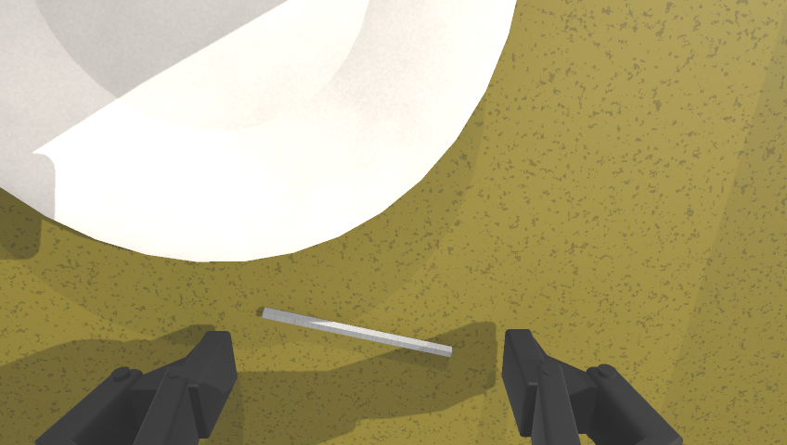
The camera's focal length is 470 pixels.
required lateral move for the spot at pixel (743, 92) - right
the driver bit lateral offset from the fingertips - left 4 mm
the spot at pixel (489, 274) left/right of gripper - right
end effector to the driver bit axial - 6 mm
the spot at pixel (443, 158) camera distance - 139 mm
